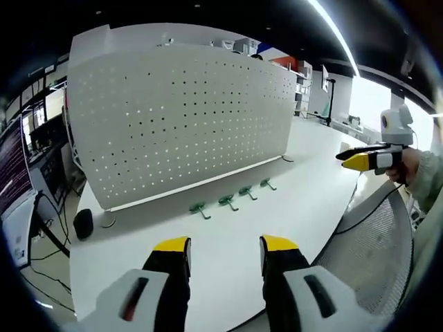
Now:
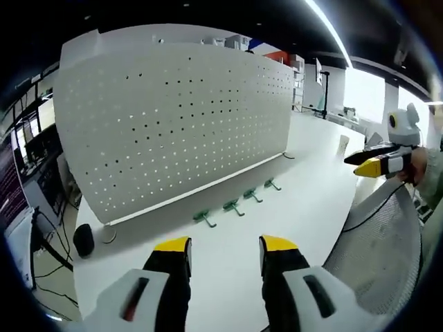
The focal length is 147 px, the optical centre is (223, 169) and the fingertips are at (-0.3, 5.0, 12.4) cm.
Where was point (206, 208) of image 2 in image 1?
[202, 201]
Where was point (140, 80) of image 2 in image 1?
[149, 79]
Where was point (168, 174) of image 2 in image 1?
[169, 167]
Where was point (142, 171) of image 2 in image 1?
[146, 162]
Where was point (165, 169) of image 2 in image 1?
[166, 162]
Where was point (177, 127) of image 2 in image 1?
[180, 124]
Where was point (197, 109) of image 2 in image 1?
[200, 109]
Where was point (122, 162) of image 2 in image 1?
[128, 152]
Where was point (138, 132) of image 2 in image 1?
[144, 126]
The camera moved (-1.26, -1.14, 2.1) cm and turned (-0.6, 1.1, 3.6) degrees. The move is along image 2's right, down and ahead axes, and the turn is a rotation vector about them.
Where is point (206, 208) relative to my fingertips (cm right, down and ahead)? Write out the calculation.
Same point in image 1: (202, 201)
Lens distortion: small
Without the rotation = (202, 201) rotated by (0.6, -1.1, -3.6) degrees = (201, 201)
Shift in y = 201 - 208 = -7 px, too small to triangulate
Depth ~ 34.4 cm
Right of the camera ~ -4.1 cm
Down from the camera ~ 9.5 cm
From the fingertips = (right, down, depth) - fingertips = (-4.1, 9.5, 34.4) - (-0.3, 5.0, 12.4) = (-3.8, 4.5, 22.0) cm
Between the fingers? no
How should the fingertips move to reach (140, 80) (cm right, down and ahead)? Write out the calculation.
Same point in image 1: (149, 79)
Lens distortion: too large to triangulate
Depth ~ 20.0 cm
Right of the camera ~ -15.2 cm
Down from the camera ~ -16.2 cm
From the fingertips = (right, down, depth) - fingertips = (-15.2, -16.2, 20.0) - (-0.3, 5.0, 12.4) = (-14.9, -21.2, 7.6) cm
Between the fingers? no
